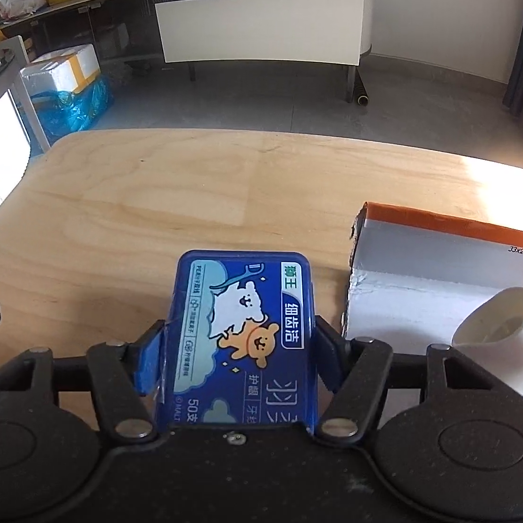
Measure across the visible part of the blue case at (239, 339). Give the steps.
Real size ~ 4.8 cm
Edges: (164, 339), (311, 339)
Apparent size = 311 - 164 = 147 px
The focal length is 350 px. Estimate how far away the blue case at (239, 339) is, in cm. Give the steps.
Distance from the camera = focal length * real size / apparent size = 350 * 4.8 / 147 = 11.4 cm
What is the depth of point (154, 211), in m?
0.239
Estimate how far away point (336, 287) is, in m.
0.186
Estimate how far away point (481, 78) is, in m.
1.108
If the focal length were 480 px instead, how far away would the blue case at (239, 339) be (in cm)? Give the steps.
Distance from the camera = focal length * real size / apparent size = 480 * 4.8 / 147 = 15.7 cm
